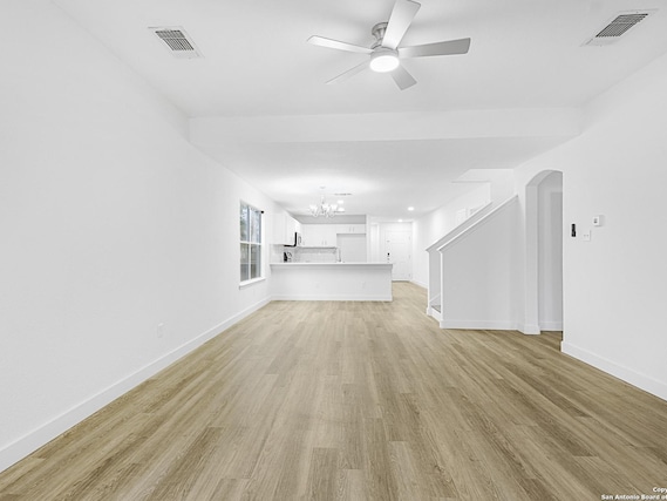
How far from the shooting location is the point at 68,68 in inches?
82.7

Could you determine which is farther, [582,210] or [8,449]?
[582,210]

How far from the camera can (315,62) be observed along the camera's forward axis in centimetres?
267

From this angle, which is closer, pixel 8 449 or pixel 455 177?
pixel 8 449

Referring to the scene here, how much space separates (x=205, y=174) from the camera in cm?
416

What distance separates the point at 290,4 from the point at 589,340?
4024mm

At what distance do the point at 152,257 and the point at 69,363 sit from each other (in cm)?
114

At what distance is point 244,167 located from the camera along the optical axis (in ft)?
15.8

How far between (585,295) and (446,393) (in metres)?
2.05

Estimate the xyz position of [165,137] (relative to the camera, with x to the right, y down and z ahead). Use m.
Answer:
(-1.65, -1.10, 3.23)

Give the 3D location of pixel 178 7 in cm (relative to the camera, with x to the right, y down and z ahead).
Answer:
(-97, -151, 206)

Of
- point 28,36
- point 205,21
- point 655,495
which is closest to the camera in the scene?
point 655,495

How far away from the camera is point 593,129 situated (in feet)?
11.1

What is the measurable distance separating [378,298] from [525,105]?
5.20 meters

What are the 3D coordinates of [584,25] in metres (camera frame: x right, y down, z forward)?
(1.69, -1.52, 2.29)

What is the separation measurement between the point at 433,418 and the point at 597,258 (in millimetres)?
2478

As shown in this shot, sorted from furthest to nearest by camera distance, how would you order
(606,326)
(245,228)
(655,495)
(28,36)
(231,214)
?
1. (245,228)
2. (231,214)
3. (606,326)
4. (28,36)
5. (655,495)

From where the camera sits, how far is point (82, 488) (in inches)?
60.0

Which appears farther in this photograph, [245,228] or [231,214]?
[245,228]

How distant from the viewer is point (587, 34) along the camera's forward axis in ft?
7.84

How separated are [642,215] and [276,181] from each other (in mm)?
4796

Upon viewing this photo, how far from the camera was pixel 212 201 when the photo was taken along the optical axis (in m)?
4.38

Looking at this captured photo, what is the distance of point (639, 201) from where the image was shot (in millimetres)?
2862
